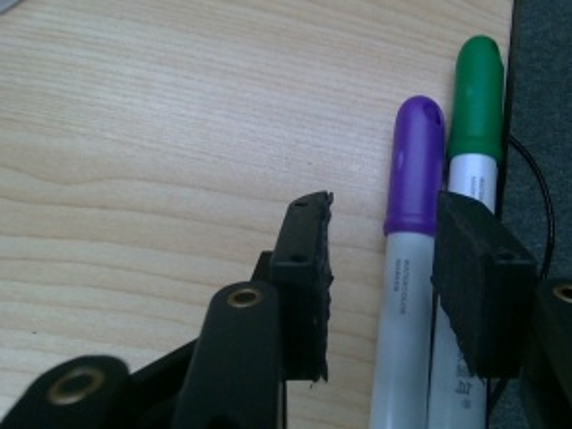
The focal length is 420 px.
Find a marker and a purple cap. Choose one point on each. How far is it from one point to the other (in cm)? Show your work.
Marker: at (402, 346), depth: about 11.2 cm
Purple cap: at (417, 165), depth: about 12.8 cm
Offset across the image: about 4.9 cm
Depth offset = 12.8 - 11.2 = 1.6 cm
Total distance = sqrt(offset across the image^2 + depth offset^2) = sqrt(4.9^2 + 1.6^2) = 5.2 cm
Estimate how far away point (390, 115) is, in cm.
15.2
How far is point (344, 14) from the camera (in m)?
0.166
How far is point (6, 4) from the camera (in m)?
0.168
